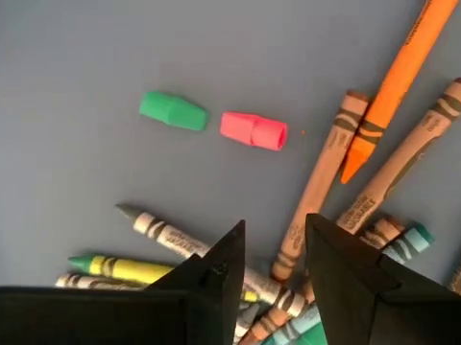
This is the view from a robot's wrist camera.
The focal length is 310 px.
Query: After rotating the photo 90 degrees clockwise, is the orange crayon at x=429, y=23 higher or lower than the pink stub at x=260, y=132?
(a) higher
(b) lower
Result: b
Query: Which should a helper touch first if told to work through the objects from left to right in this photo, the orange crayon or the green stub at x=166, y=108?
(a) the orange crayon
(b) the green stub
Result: b
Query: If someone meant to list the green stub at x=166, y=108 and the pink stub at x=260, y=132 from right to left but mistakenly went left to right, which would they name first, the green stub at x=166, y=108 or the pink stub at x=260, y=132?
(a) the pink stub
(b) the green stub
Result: b
